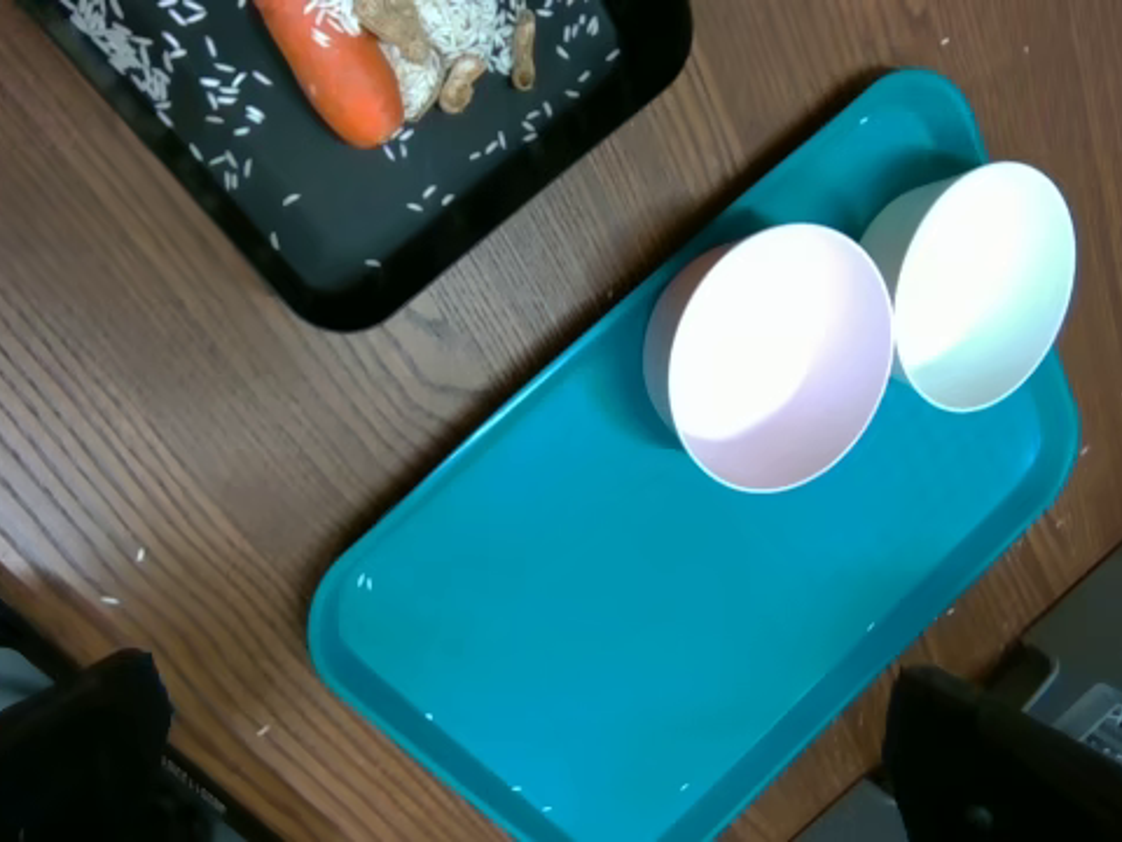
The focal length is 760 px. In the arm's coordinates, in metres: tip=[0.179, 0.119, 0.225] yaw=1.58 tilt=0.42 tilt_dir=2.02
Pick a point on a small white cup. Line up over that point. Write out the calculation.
Small white cup: at (971, 242)
Going straight down, the gripper lands at: (308, 352)
Gap right in the image ≈ 0.329 m
Gap up in the image ≈ 0.042 m
Image right, in the arm's axes = (cos(yaw), sin(yaw)) = (cos(1.58), sin(1.58)) = (-0.009, 1.000)
Image up, in the arm's axes = (-sin(yaw), cos(yaw)) = (-1.000, -0.009)
Move = gap right × image right + gap up × image up = 0.329 × (-0.009, 1.000) + 0.042 × (-1.000, -0.009) = (-0.045, 0.329) m
New position = tip + move = (0.179, 0.119) + (-0.045, 0.329) = (0.134, 0.448) m
Length of the move = √((-0.045)² + 0.329²) = 0.332 m
Lined up before moving (within 0.02 m)? 0.332 ≥ 0.02, so no
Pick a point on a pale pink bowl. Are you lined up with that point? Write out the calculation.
Pale pink bowl: at (767, 337)
Going straight down, the gripper lands at: (308, 352)
Gap right in the image ≈ 0.214 m
Gap up in the image ≈ -0.003 m
Image right, in the arm's axes = (cos(yaw), sin(yaw)) = (cos(1.58), sin(1.58)) = (-0.009, 1.000)
Image up, in the arm's axes = (-sin(yaw), cos(yaw)) = (-1.000, -0.009)
Move = gap right × image right + gap up × image up = 0.214 × (-0.009, 1.000) + (-0.003) × (-1.000, -0.009) = (0.001, 0.214) m
New position = tip + move = (0.179, 0.119) + (0.001, 0.214) = (0.180, 0.333) m
Length of the move = √(0.001² + 0.214²) = 0.214 m
Lined up (within 0.02 m)? 0.214 ≥ 0.02, so no
